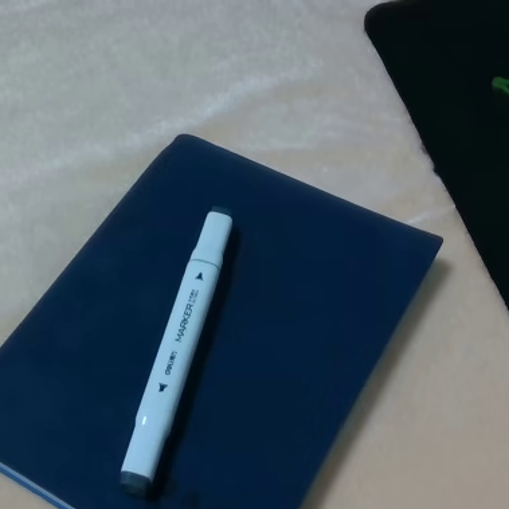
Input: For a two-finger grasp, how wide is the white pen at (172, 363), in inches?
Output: 0.6in.
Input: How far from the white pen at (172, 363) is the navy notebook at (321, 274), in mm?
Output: 94mm.
